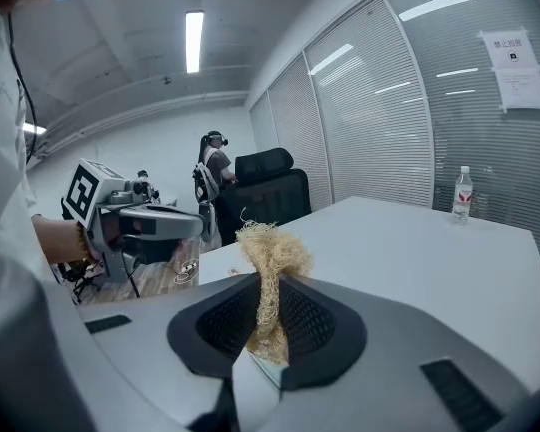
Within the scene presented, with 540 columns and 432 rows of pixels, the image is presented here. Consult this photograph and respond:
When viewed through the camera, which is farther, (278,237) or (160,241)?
(160,241)

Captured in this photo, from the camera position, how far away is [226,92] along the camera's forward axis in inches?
95.83

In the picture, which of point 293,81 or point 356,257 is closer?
point 356,257

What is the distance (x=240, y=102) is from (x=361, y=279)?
3.73 m

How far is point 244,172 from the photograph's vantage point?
749 millimetres

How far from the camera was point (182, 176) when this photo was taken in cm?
277.5

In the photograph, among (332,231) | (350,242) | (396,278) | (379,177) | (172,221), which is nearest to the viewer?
(172,221)

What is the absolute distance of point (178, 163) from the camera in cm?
269.2

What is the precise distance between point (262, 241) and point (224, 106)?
363.5 cm

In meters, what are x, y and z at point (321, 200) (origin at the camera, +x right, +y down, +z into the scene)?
(0.648, -0.191, 1.835)

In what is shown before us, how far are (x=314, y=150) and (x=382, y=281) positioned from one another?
164.0cm

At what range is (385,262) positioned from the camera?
0.35 meters

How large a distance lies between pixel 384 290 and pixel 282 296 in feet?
1.06

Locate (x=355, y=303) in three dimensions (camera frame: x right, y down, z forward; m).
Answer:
(0.039, 0.042, 0.061)

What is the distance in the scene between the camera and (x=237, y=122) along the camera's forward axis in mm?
2881

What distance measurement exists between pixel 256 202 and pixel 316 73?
60.44 inches

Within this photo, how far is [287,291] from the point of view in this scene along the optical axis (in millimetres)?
93

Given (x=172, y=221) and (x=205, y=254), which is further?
(x=205, y=254)

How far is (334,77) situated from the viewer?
1.00 meters

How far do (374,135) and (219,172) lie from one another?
1334 millimetres

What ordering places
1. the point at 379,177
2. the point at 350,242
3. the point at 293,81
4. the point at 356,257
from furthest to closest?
1. the point at 293,81
2. the point at 379,177
3. the point at 350,242
4. the point at 356,257

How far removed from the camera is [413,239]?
0.38 m

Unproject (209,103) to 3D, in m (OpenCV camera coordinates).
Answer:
(-1.305, -2.353, 2.592)
